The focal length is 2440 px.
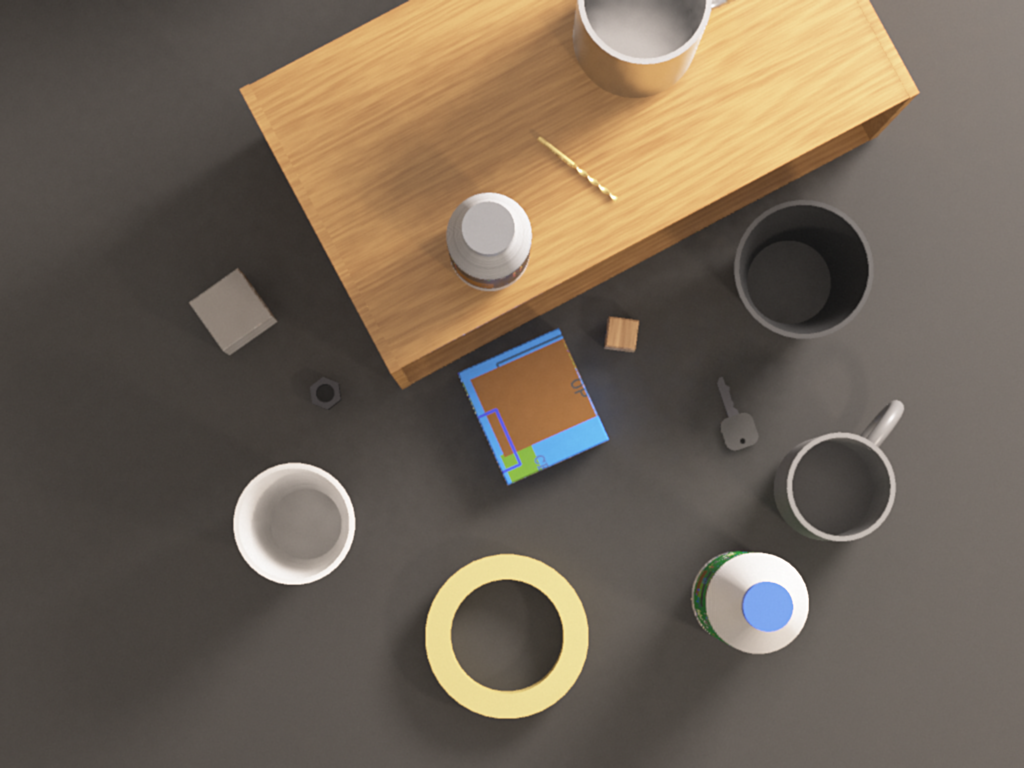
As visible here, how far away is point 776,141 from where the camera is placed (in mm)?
1489

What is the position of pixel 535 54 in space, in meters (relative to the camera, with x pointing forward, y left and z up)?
(1.491, -0.014, 0.202)

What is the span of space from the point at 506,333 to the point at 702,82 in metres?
0.25

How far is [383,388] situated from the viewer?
5.406 feet

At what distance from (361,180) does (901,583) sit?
1.525 feet

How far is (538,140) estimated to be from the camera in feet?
4.87

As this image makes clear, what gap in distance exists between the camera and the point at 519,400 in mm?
1619

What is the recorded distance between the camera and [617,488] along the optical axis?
5.394ft

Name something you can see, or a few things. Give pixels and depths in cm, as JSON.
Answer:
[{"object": "box", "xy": [533, 406], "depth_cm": 161.8}, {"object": "cup", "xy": [294, 523], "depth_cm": 163.8}]

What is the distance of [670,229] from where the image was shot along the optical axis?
64.89 inches

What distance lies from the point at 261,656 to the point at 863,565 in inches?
16.13

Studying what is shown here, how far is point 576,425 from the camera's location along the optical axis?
1.62 metres

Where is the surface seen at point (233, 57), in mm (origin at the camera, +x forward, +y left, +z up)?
(1661, 190, 223)

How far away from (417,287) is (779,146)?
237mm

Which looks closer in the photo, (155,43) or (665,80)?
(665,80)

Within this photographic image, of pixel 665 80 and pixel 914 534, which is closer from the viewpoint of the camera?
pixel 665 80

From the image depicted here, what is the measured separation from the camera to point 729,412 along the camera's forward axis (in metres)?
1.64
